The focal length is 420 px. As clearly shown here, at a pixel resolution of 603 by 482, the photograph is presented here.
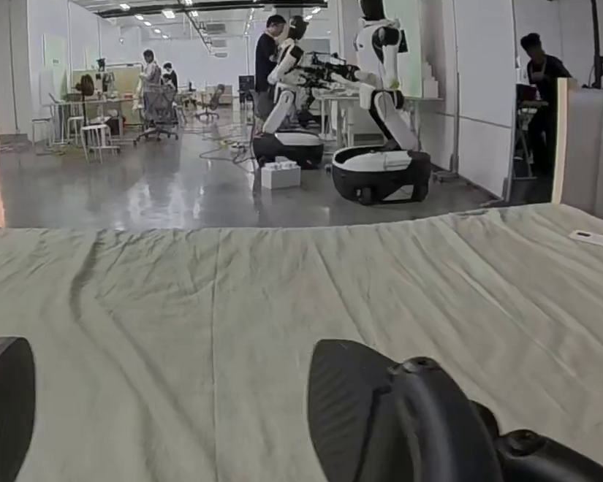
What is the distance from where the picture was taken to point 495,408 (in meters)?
0.461

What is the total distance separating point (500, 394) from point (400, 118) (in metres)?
2.730

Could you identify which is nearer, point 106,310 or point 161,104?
point 106,310

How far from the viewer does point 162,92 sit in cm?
577.8

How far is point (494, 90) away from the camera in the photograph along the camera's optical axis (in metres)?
2.764

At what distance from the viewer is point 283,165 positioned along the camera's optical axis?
11.494 ft

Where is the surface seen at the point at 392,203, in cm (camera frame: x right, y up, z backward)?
(65.9, 24.8, -298.5)

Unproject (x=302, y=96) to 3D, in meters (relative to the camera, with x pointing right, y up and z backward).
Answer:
(0.046, 1.415, -3.977)

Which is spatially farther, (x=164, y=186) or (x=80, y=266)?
(x=164, y=186)

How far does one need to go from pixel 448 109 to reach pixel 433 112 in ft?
1.068

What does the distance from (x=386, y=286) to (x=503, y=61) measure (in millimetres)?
2545

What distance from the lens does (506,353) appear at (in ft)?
1.849

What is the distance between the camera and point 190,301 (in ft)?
2.237

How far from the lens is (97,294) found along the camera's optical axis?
2.168 feet

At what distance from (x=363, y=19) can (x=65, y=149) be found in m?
4.494

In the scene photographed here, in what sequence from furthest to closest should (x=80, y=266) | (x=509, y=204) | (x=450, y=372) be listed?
(x=509, y=204)
(x=80, y=266)
(x=450, y=372)

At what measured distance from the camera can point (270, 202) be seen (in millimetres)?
3097

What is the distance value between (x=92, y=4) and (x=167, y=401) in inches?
309.34

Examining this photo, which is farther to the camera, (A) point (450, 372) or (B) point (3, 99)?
(B) point (3, 99)

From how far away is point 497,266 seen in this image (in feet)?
2.735

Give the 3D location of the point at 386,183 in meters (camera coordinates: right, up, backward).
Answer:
(0.598, 0.377, -2.894)

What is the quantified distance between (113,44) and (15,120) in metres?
2.185

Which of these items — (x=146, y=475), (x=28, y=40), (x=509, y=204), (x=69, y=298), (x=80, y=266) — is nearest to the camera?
(x=146, y=475)
